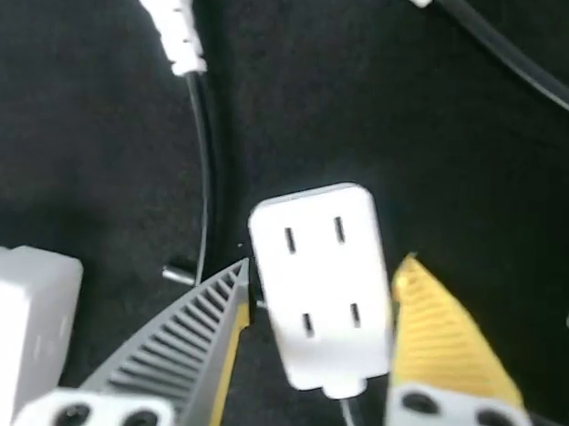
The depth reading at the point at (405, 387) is 7.7cm.
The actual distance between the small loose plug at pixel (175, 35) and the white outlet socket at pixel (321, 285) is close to 7.4cm.
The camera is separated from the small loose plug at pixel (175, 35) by 10.3cm.
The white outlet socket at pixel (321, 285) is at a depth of 11.0cm.
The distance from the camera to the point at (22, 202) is 11.9cm.
